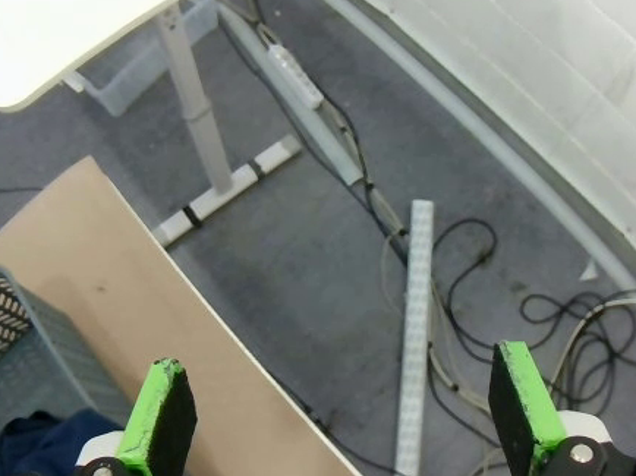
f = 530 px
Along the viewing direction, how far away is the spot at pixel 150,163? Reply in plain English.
Close to 155 centimeters.
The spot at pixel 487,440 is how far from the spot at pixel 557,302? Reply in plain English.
They're about 44 centimeters apart.
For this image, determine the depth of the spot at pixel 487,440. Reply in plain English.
Depth: 129 centimeters.
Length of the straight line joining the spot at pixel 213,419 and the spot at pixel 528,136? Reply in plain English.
Around 134 centimeters, point to point.
